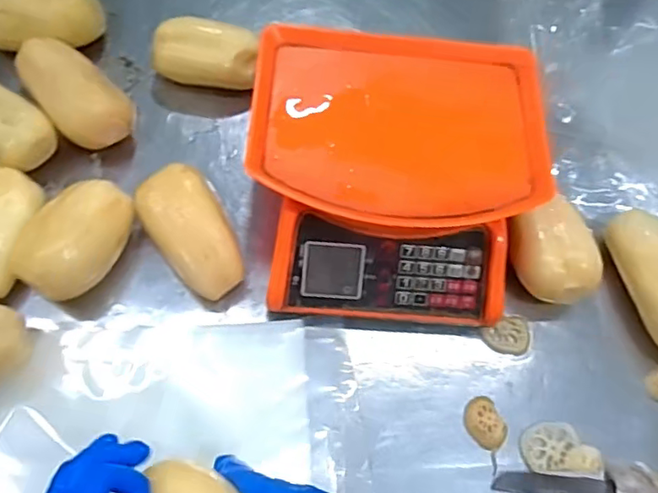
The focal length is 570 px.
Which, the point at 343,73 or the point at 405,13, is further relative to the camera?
the point at 405,13

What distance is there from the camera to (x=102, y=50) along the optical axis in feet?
2.36

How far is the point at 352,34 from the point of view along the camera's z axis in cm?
60.4

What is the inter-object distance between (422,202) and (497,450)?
0.823ft

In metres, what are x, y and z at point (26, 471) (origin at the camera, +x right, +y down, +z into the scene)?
(-0.259, 0.193, 0.483)

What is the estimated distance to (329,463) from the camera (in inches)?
20.31

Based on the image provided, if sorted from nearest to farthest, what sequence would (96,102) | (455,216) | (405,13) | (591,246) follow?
(455,216), (591,246), (96,102), (405,13)

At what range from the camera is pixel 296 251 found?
1.794ft

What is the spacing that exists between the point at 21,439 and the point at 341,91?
0.44 meters

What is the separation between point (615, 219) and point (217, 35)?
1.610 ft

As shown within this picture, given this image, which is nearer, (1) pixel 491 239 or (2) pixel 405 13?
(1) pixel 491 239

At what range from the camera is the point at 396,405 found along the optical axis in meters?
0.55

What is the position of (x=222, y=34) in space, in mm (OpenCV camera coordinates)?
(-122, -244, 648)

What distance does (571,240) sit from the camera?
56.2cm

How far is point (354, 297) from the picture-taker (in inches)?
22.06

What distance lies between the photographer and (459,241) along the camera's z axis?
21.73 inches

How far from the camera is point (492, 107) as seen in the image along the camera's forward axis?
57.2cm

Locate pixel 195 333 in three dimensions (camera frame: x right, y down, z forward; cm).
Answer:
(-13.0, 8.5, 54.9)

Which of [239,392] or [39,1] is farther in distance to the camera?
[39,1]

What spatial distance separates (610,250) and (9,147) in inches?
25.60

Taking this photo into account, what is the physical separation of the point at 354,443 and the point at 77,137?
43.4 cm

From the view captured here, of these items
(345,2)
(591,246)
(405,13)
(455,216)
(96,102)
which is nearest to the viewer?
(455,216)

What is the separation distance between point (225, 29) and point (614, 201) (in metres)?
0.49
